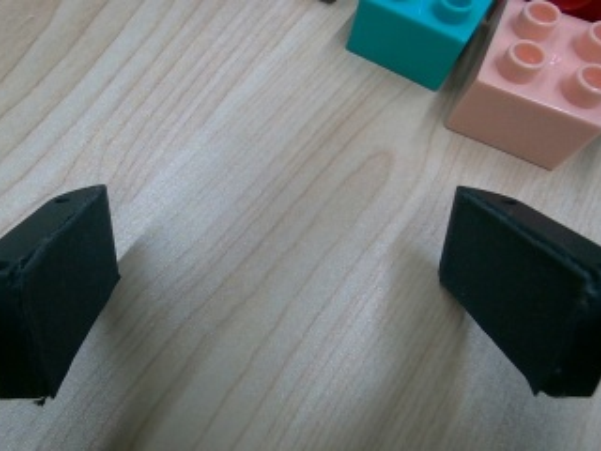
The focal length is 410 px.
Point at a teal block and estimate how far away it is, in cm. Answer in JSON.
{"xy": [419, 32], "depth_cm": 11.4}
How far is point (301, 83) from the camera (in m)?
0.125
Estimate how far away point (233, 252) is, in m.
0.104
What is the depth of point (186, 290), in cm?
10.0
